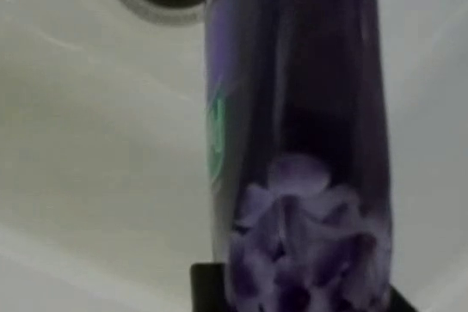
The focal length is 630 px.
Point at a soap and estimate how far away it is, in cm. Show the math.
Pixel: (298, 127)
Opposite edges: (211, 181), (388, 173)
Span in the image = √((388 - 211)² + (181 - 173)²) = 177 px
True span ≈ 3.8 cm
Distance = focal length · true span / span in the image = 630 · 3.8 / 177 = 13.5 cm
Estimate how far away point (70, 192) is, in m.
0.436
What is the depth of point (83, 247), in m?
0.395
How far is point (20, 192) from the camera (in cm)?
40.8
